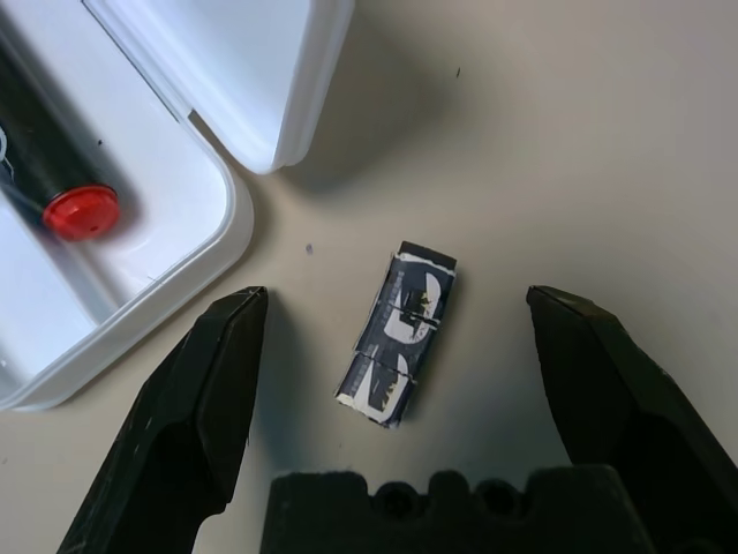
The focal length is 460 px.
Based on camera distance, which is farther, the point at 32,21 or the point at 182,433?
the point at 32,21

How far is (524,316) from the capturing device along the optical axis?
11.7 centimetres

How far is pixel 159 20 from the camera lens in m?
0.112

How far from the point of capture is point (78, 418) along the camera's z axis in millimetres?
115

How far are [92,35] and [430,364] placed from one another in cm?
13.2

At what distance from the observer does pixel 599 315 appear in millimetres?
94

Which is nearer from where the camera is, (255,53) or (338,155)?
(255,53)

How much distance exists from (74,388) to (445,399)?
0.094 meters

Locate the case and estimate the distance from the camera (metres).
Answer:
(174, 128), 0.123 metres

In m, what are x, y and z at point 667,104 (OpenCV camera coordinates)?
(0.084, -0.048, 0.124)

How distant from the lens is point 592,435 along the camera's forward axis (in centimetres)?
8.9

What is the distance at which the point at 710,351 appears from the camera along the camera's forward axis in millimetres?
113

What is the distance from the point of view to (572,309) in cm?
9.9

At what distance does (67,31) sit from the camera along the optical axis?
12.8 cm

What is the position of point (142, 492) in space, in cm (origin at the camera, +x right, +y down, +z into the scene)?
(-3.1, 3.0, 6.4)

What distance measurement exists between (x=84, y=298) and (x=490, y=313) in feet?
0.343

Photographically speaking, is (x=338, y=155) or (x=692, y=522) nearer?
(x=692, y=522)

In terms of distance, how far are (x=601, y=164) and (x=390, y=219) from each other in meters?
0.059
